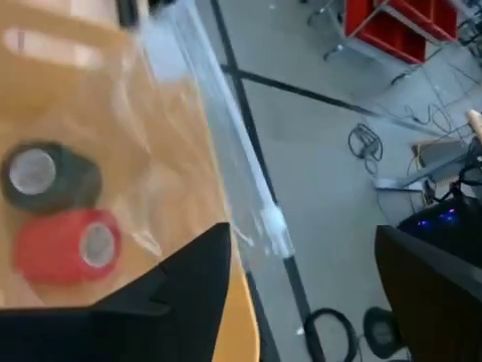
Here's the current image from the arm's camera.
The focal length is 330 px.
| fingers-to-red roll near (67, 245) vertical offset, tool frame | Down: 6 centimetres |
| the dark green bandage roll near (49, 179) left/right of gripper | Left |
| the dark green bandage roll near (49, 179) forward offset from the gripper tips along the gripper's pointing direction | 11 centimetres |
| forward reach from the jaw tips to the red roll near (67, 245) | 9 centimetres |
| L/R offset from the fingertips to the red roll near (67, 245) | Left: 15 centimetres |
